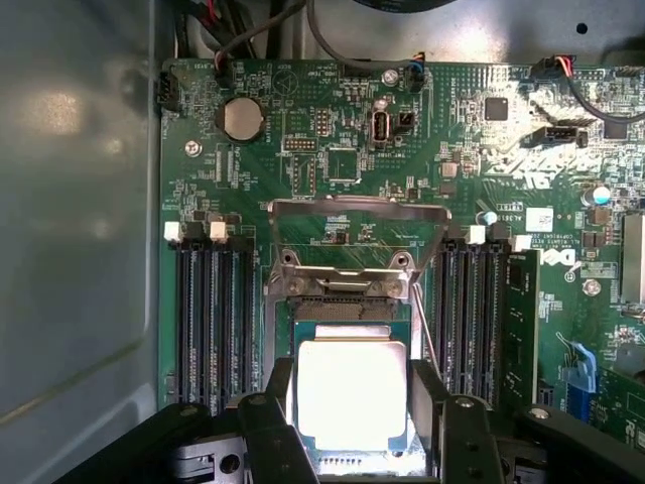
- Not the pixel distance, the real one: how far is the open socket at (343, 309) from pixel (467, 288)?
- 0.060 metres
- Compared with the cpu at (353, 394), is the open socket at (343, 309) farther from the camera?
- yes
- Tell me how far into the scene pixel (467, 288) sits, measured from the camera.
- 0.189 metres
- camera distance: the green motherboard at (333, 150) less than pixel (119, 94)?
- no
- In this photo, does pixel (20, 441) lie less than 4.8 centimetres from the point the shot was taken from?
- no
